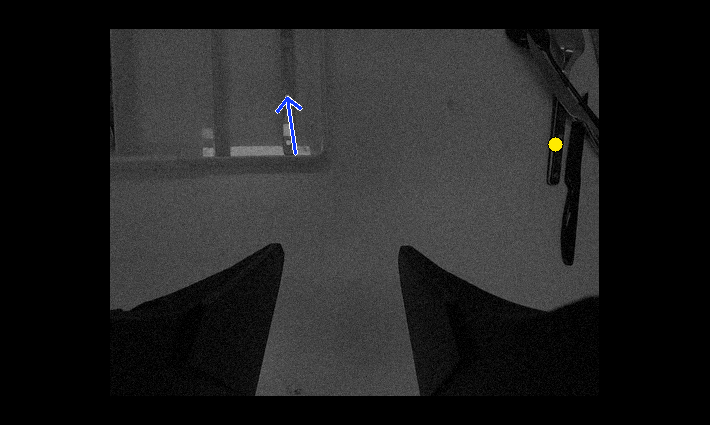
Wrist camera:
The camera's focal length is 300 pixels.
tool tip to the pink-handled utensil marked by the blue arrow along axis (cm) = 20.7
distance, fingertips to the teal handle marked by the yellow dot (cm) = 33.6
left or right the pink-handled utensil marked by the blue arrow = left
